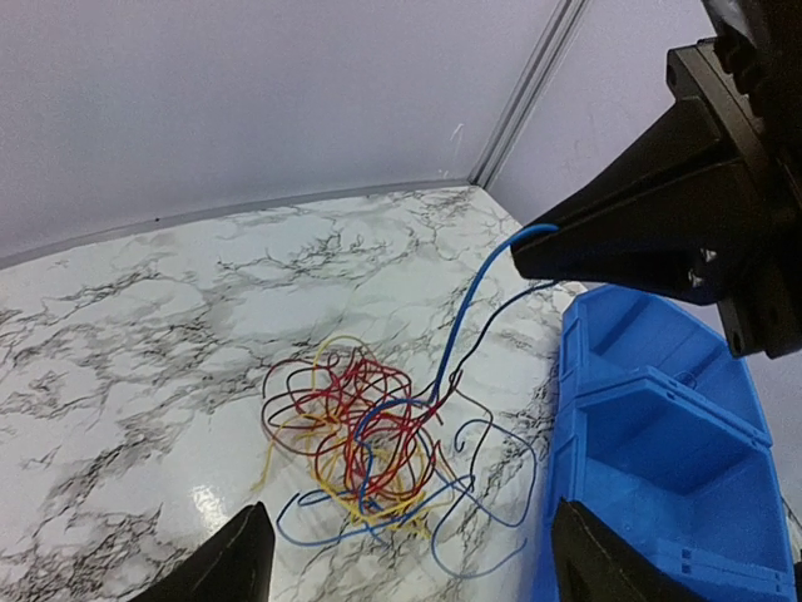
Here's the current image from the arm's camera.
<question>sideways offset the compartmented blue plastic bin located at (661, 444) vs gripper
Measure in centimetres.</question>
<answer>Right by 23.7cm.</answer>
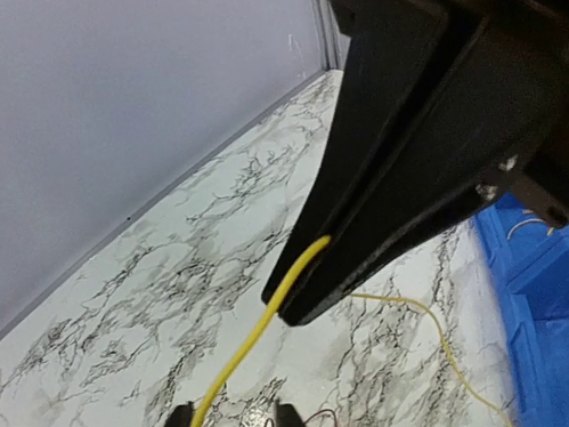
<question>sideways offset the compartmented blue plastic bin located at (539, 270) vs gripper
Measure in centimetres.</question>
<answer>Right by 24.3cm.</answer>
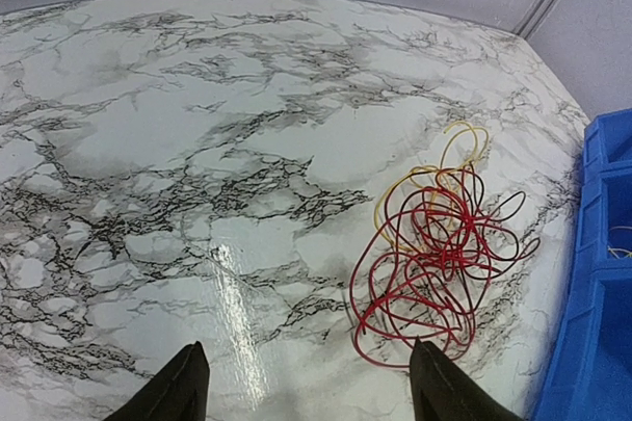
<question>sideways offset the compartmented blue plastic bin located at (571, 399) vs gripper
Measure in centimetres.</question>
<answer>Right by 17.9cm.</answer>
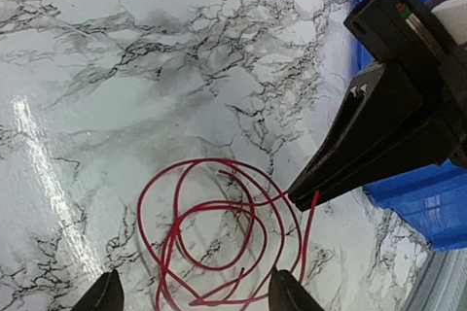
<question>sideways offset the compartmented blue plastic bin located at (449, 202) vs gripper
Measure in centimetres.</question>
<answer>Right by 23.5cm.</answer>
